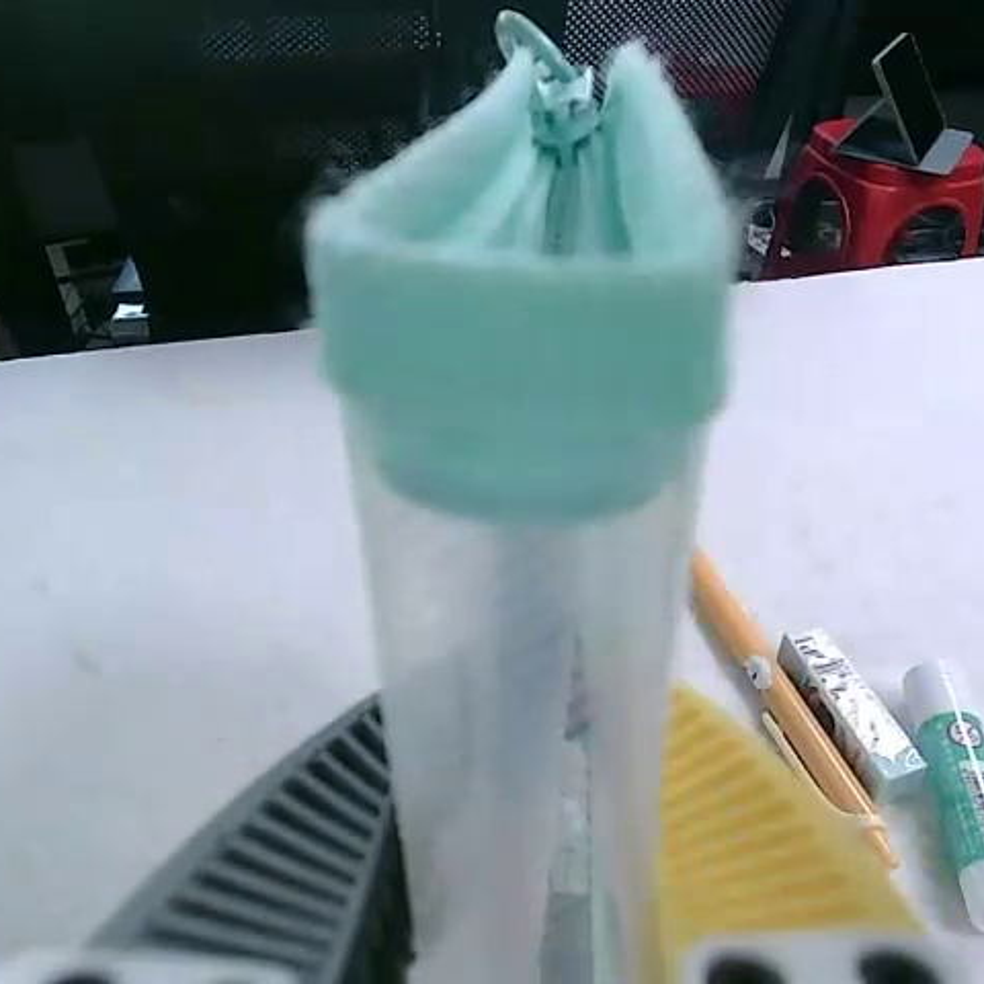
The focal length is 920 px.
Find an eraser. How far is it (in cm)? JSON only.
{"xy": [853, 712], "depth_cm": 28.9}
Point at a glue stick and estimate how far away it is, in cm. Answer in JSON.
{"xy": [972, 792], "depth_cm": 26.4}
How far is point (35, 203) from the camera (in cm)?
136.1
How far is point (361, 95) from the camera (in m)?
0.530
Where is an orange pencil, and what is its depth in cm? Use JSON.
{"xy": [777, 698], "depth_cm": 29.9}
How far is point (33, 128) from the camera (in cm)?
130.3
